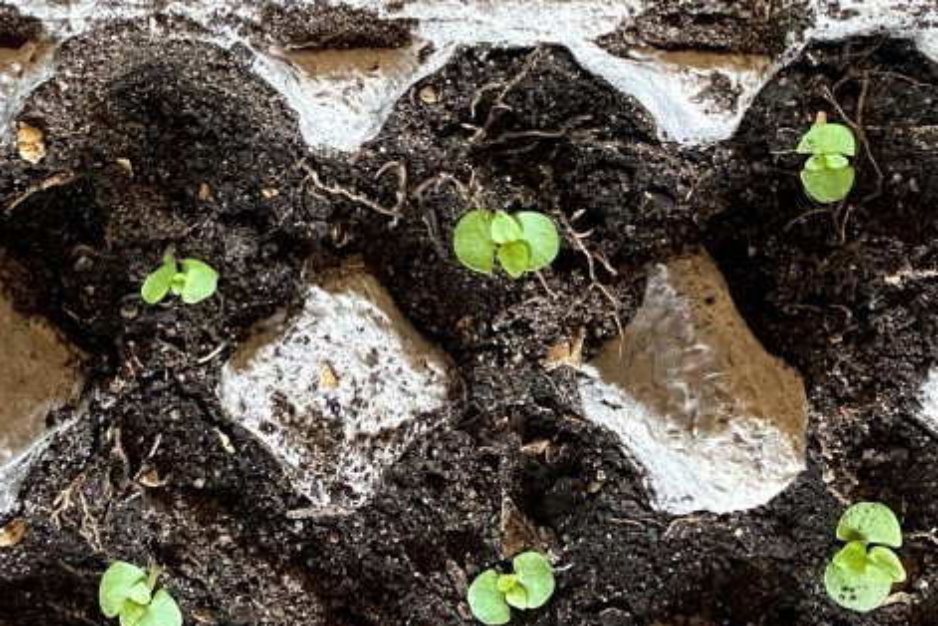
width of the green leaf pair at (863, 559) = 0.4 inches
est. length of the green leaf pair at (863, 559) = 0.6 inches
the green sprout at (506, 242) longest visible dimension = 0.6 inches
